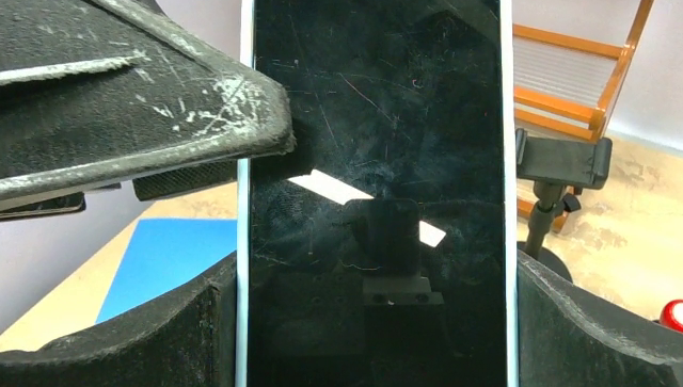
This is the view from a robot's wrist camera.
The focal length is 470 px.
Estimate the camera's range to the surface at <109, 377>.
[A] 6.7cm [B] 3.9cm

A

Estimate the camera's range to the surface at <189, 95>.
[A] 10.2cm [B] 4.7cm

A

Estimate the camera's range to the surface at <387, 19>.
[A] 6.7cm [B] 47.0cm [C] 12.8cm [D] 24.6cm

C

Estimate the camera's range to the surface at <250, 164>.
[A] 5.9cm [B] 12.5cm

B

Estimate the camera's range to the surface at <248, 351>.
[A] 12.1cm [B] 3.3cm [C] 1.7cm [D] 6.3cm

A

